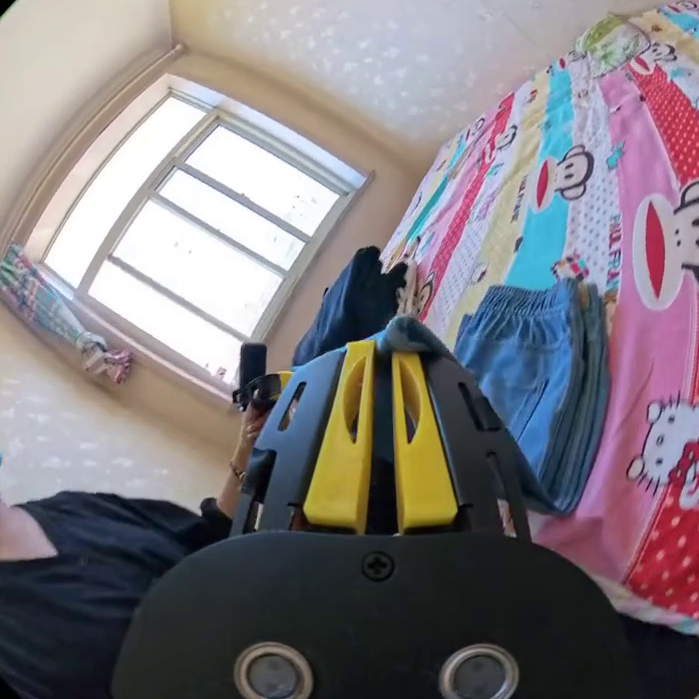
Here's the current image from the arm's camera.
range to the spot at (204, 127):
1.36 m
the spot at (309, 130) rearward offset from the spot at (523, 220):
0.98 m
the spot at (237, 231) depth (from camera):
1.51 m
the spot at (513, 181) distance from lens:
0.48 m
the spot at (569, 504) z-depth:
0.15 m
